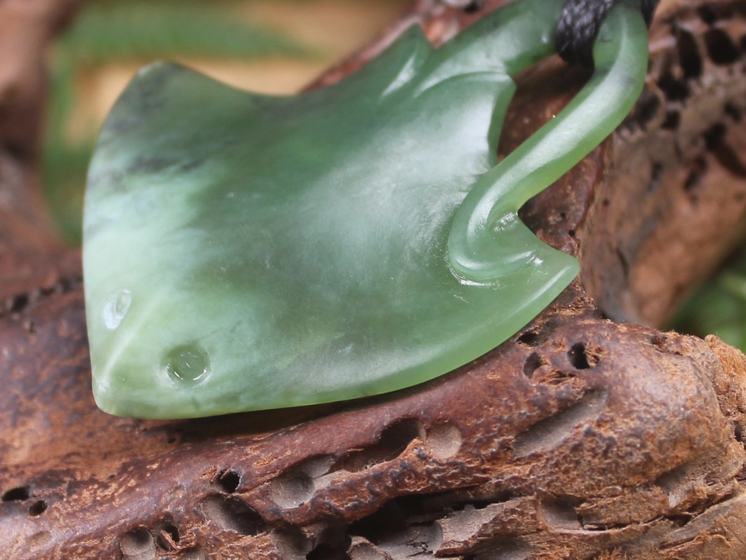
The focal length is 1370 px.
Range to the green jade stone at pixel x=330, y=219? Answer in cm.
Approx. 10.3 cm

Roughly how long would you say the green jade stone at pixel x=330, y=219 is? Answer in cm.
Approx. 4.5 cm

